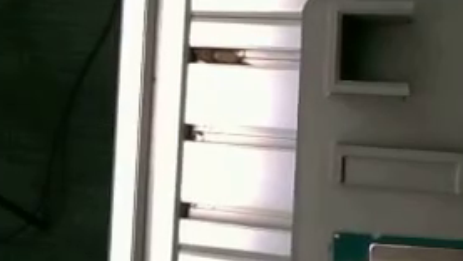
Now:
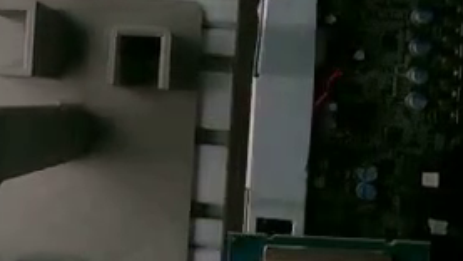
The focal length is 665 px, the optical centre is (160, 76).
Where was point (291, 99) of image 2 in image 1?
out of view
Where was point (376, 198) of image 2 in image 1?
out of view
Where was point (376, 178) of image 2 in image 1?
out of view
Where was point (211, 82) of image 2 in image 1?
out of view
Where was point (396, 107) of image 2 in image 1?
out of view
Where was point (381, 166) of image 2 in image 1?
out of view
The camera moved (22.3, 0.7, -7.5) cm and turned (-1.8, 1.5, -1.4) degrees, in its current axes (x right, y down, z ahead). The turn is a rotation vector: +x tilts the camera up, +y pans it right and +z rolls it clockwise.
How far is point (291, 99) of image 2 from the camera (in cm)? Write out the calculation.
Match in image 1: out of view, so can't triangulate
Estimated depth ≈ 17.7 cm
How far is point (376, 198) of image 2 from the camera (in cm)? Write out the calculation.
Match in image 1: out of view, so can't triangulate
Estimated depth ≈ 30.6 cm
